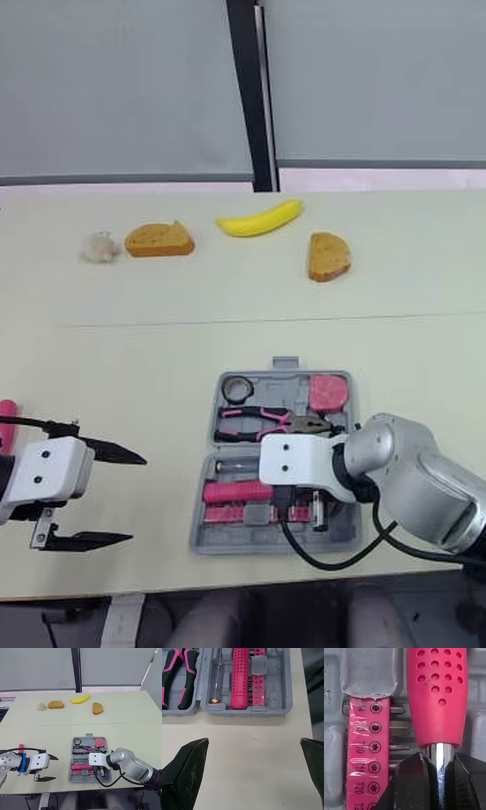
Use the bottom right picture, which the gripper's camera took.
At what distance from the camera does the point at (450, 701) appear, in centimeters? 9.9 centimeters
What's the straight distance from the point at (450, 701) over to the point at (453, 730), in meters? 0.010 meters
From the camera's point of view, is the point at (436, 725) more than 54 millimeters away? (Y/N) Y
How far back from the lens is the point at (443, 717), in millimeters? 98 millimeters
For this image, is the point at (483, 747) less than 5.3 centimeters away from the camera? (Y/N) N
